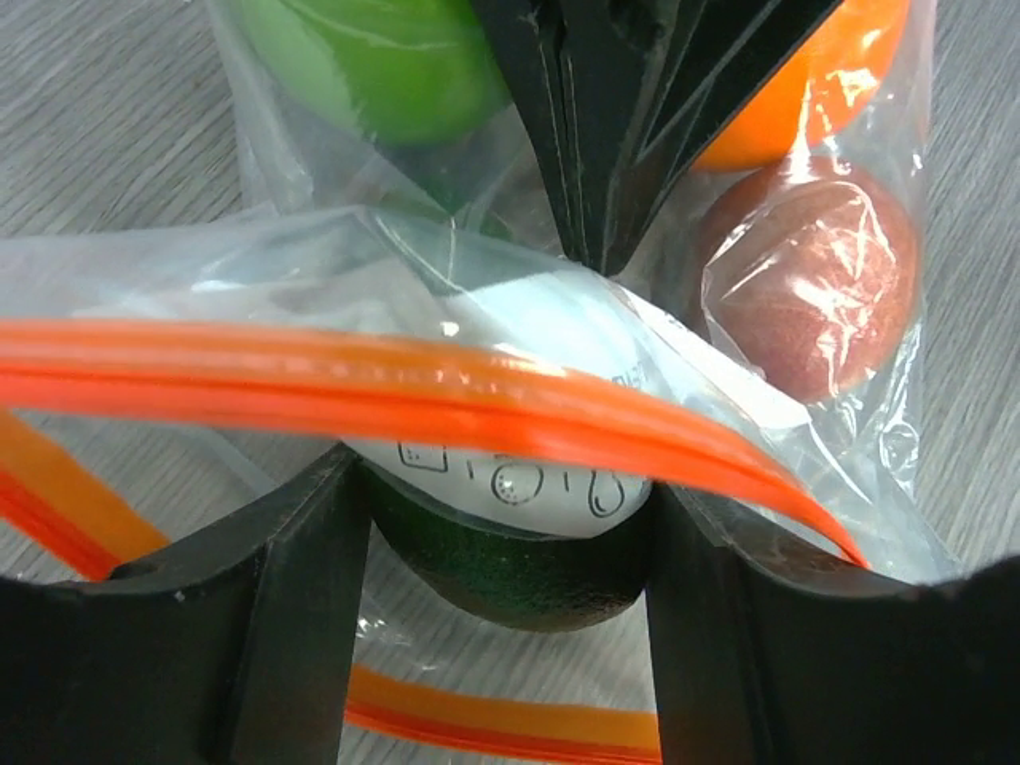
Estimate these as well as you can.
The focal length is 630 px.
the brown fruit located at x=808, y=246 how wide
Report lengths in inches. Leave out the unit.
2.3
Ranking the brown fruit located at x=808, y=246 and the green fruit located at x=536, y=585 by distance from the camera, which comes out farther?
brown fruit
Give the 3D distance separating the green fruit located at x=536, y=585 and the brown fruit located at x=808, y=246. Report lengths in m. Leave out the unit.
0.104
